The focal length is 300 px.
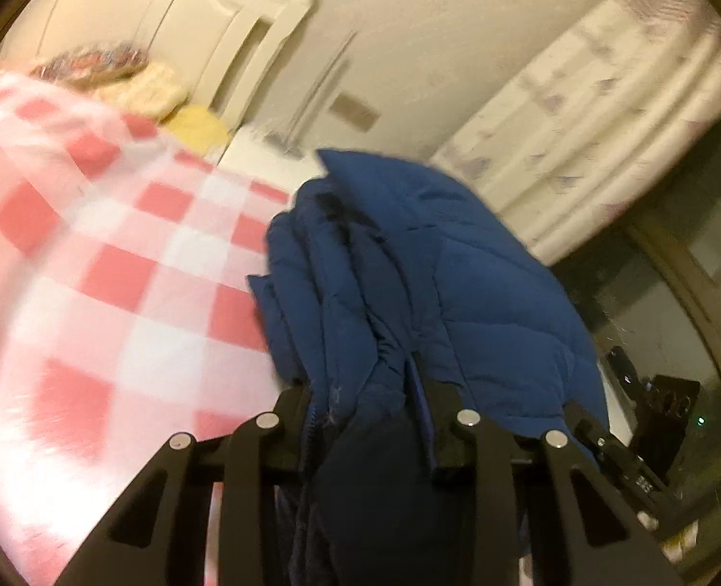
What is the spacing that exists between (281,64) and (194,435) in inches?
40.11

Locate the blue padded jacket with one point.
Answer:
[418,281]

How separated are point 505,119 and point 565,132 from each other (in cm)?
19.7

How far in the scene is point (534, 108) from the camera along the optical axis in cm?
68.7

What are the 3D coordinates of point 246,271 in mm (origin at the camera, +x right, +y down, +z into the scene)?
(-103, -19, 258)

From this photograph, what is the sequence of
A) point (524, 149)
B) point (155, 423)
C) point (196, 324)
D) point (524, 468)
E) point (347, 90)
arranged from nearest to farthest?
point (524, 468) → point (155, 423) → point (196, 324) → point (524, 149) → point (347, 90)

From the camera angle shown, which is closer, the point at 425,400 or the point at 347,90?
the point at 425,400

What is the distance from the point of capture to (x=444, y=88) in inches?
34.72

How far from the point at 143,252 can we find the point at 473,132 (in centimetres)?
92.3

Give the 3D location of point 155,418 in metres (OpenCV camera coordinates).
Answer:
(-0.123, 0.075, 0.137)

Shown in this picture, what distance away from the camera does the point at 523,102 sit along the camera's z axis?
692 mm

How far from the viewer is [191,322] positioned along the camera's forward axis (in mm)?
193

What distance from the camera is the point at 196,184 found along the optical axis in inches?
11.29

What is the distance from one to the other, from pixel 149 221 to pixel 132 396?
16.2cm

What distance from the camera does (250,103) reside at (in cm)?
80.7

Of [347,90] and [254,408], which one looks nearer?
[254,408]

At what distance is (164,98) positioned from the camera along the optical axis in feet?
1.801

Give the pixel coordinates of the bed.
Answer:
(104,272)

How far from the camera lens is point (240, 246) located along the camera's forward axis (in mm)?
273
